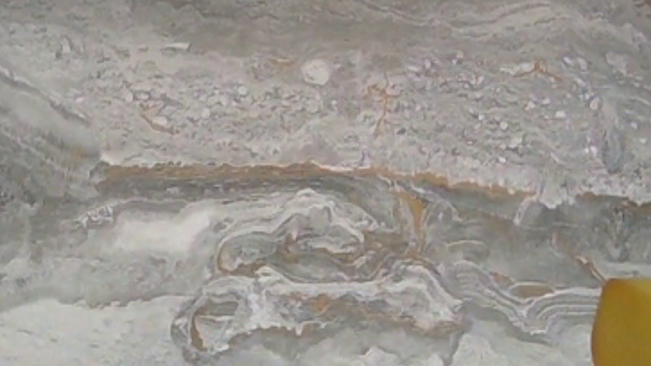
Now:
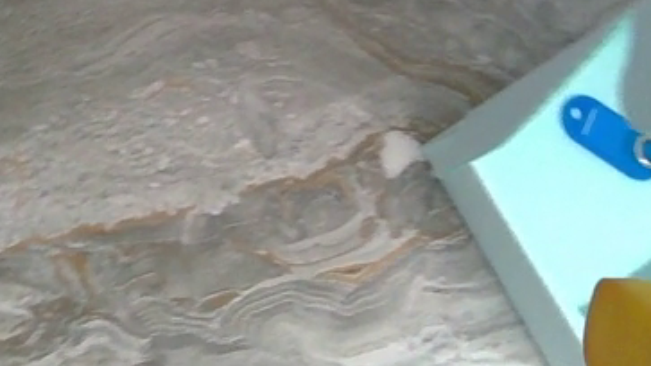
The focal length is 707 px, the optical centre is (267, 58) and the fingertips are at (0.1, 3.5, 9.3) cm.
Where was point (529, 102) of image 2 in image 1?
out of view
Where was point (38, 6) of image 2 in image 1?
out of view
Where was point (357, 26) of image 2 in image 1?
out of view
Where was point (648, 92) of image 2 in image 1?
out of view
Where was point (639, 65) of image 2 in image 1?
out of view
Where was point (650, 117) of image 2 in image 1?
out of view
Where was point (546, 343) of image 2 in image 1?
out of view
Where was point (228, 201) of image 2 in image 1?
[564, 200]
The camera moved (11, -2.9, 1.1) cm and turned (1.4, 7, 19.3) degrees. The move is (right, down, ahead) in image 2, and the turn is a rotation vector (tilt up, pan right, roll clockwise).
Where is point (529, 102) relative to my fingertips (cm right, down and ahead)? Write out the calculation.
Same point in image 1: out of view, so can't triangulate
Estimated depth ≈ 18.7 cm
Right of the camera = (x - centre x) * depth / focal length = (529 - 267) * 18.7 / 707 = 6.9 cm
Down from the camera = (y - centre y) * depth / focal length = (102 - 58) * 18.7 / 707 = 1.2 cm
Offset = (right, down, depth) - fingertips = (6.9, 1.2, 18.7) - (0.1, 3.5, 9.3) = (6.8, -2.3, 9.4) cm
Between the fingers? no
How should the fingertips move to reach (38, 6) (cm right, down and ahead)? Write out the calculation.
Same point in image 1: out of view, so can't triangulate
Estimated depth ≈ 28.4 cm
Right of the camera = (x - centre x) * depth / focal length = (38 - 267) * 28.4 / 707 = -9.2 cm
Down from the camera = (y - centre y) * depth / focal length = (6 - 58) * 28.4 / 707 = -2.1 cm
Offset = (right, down, depth) - fingertips = (-9.2, -2.1, 28.4) - (0.1, 3.5, 9.3) = (-9.3, -5.6, 19.1) cm
Between the fingers? no
